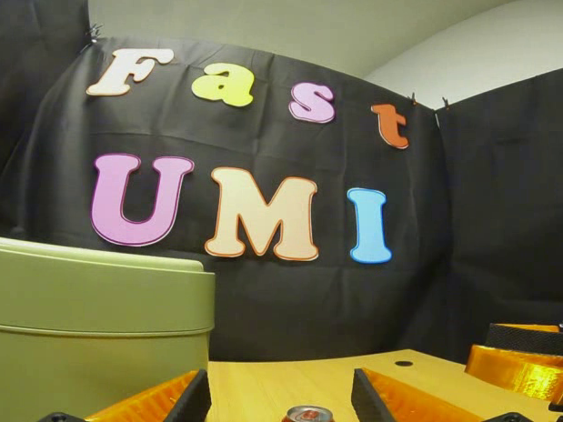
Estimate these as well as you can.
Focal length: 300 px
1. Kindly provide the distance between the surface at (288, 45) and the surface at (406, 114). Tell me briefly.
Somewhere around 1.418 m.
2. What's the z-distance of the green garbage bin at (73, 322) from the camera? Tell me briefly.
Somewhere near 0.117 m.
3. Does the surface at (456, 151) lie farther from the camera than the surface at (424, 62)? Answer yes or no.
no
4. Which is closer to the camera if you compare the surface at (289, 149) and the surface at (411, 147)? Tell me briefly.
The surface at (289, 149), it seems.
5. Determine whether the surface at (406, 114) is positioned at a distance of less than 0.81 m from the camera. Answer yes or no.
no
